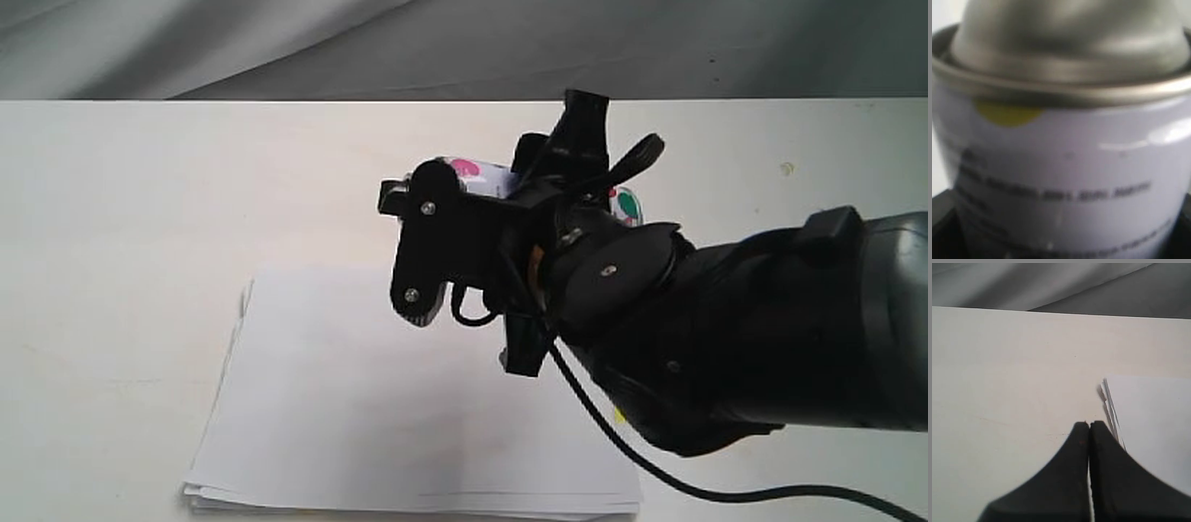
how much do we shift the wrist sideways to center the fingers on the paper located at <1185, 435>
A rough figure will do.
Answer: right 13 cm
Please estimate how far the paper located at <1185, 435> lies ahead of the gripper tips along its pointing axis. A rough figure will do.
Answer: approx. 21 cm
